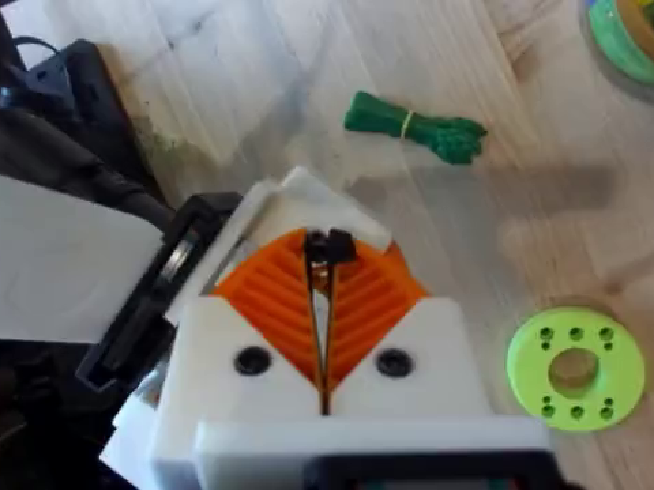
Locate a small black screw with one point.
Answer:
[329,248]

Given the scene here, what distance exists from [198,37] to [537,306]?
1.134ft

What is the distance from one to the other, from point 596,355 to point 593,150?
148 mm

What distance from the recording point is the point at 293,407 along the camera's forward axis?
0.381 feet

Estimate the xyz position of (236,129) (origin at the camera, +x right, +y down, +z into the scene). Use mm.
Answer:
(-75, -96, 410)

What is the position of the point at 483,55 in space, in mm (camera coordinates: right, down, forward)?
(116, -142, 373)

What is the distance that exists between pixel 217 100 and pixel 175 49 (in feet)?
0.19

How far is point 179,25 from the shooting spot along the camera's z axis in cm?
41.1

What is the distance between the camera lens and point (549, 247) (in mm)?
376

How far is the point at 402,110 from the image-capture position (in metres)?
0.36

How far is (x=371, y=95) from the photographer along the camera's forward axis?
1.213 ft

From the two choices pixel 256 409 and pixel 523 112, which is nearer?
pixel 256 409

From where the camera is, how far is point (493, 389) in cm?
39.2

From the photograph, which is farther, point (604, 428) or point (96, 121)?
point (96, 121)

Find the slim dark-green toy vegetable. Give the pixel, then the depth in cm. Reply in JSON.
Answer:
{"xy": [412, 125], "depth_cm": 36.0}

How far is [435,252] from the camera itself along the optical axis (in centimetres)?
39.0

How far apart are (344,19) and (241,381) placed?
1.117ft

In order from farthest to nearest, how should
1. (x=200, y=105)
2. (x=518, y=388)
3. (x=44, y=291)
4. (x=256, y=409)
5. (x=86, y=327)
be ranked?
(x=200, y=105)
(x=518, y=388)
(x=86, y=327)
(x=44, y=291)
(x=256, y=409)

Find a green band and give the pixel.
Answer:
(530,370)

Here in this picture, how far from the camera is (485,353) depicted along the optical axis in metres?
0.39
